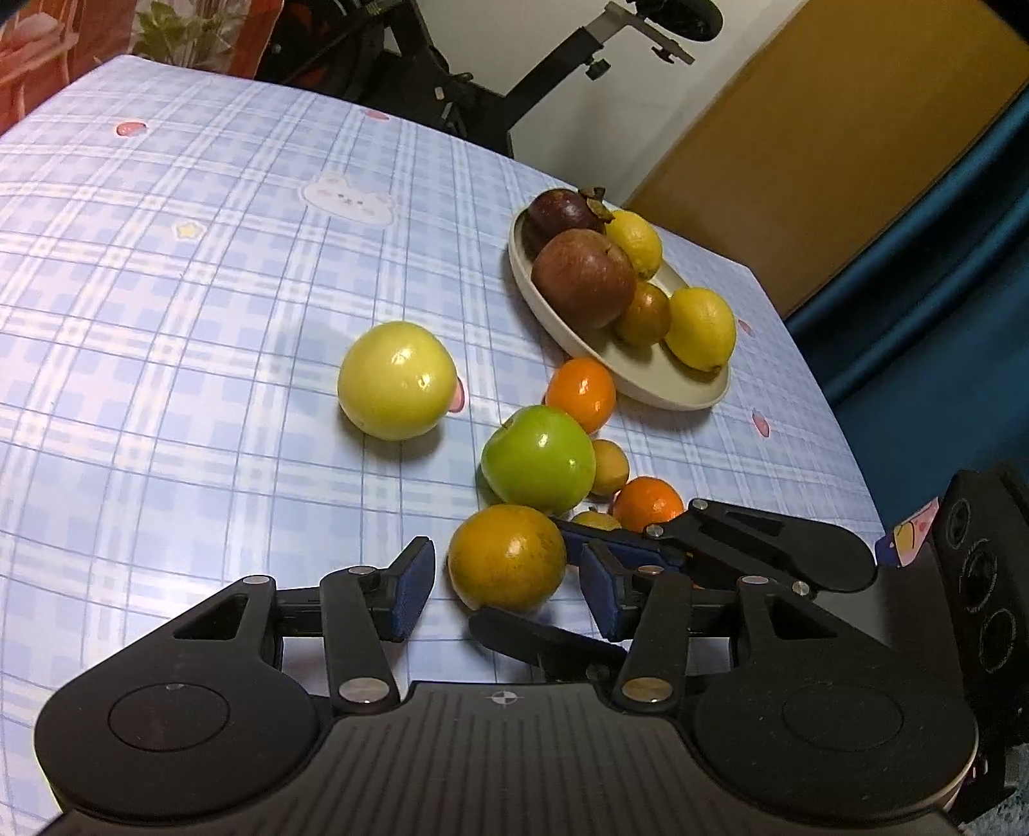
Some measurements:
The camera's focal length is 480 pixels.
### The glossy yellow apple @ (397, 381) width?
about 4.3 cm

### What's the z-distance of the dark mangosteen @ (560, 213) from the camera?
about 28.3 cm

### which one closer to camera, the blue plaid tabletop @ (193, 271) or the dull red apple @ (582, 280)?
the blue plaid tabletop

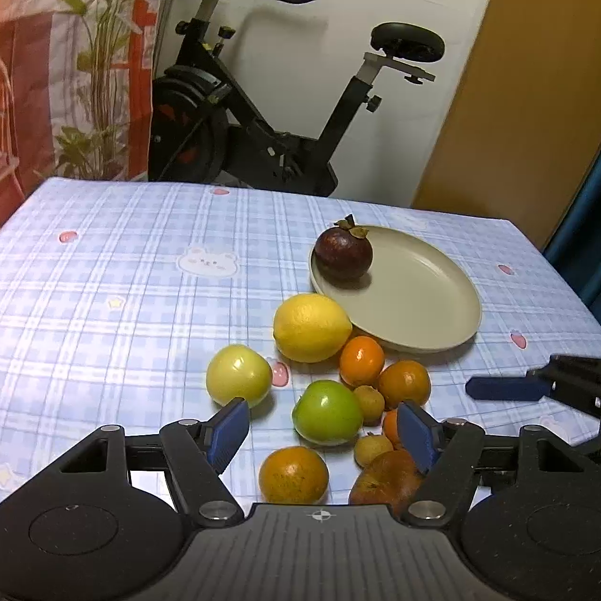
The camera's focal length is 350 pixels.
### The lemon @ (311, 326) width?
about 6.2 cm

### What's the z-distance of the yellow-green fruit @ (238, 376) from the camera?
about 22.1 cm

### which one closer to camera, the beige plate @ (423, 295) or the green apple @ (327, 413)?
the green apple

